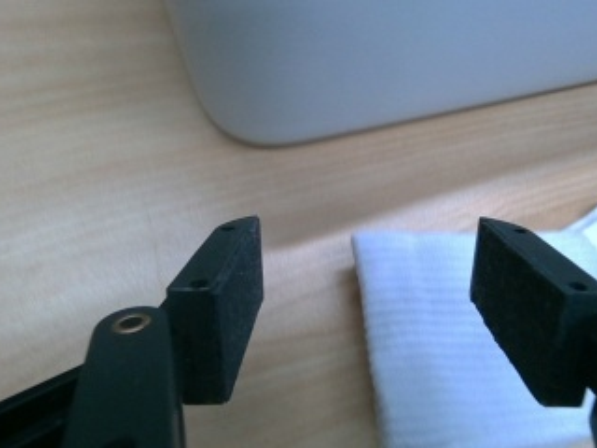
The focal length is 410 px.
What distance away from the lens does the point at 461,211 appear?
219mm

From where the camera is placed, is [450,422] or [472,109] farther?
[472,109]

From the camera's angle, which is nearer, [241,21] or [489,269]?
[489,269]

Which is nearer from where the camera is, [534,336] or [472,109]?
[534,336]

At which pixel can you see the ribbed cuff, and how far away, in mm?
(420, 327), 180 mm

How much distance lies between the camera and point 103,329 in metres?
0.070

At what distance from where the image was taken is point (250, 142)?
8.48 inches

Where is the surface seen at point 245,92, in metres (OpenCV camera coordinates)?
(-0.023, -0.058, 0.180)

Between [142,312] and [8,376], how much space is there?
4.45 inches

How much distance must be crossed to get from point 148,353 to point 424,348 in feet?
0.464

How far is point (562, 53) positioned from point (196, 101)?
0.208m

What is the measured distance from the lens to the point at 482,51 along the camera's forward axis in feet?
0.640

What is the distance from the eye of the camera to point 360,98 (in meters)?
0.198

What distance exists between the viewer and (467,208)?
220 millimetres

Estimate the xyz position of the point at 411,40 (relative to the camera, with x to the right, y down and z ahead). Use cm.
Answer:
(5.0, -8.1, 17.4)

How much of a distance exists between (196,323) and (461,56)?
0.184 metres

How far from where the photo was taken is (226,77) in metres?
0.176

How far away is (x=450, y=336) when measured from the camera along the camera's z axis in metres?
0.179
